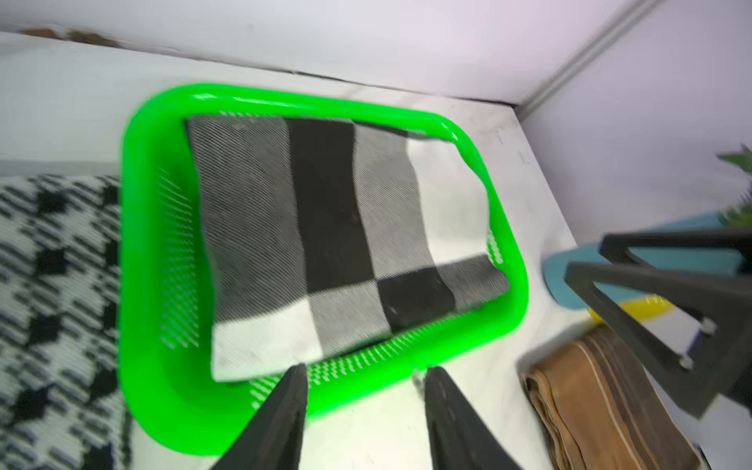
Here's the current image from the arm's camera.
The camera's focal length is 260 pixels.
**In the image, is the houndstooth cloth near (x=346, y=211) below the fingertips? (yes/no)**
No

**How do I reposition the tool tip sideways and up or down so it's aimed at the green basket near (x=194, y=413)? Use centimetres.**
left 11.1 / down 8.1

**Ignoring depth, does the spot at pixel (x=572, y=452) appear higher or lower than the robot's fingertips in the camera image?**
Lower

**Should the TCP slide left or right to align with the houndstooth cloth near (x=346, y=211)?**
left

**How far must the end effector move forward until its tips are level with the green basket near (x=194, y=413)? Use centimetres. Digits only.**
3.6

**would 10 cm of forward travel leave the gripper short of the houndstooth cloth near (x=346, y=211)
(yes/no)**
Yes

